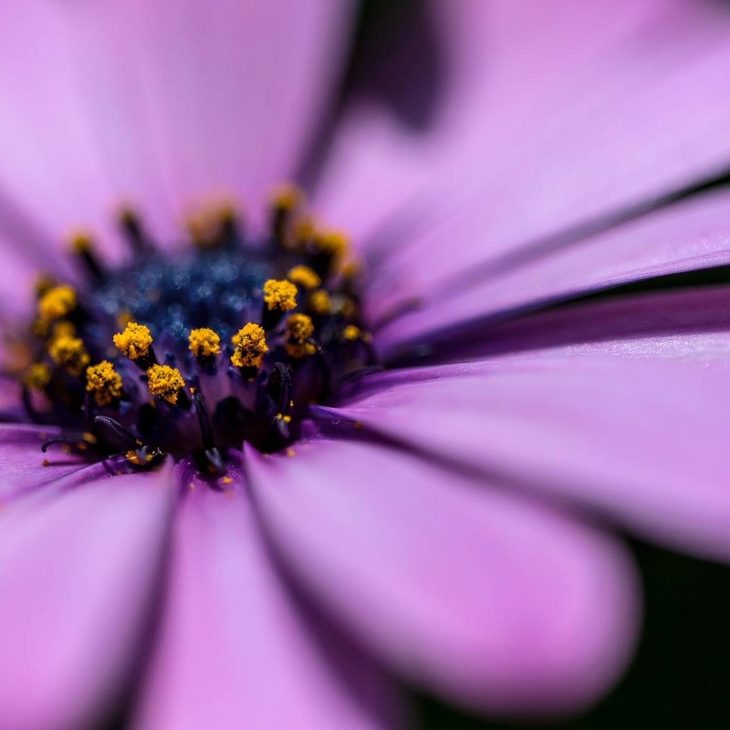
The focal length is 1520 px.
Depth estimate for the center floret, please. Give it in m.
around 0.060 meters
how wide the center floret is? Give it in m.
around 0.011 meters
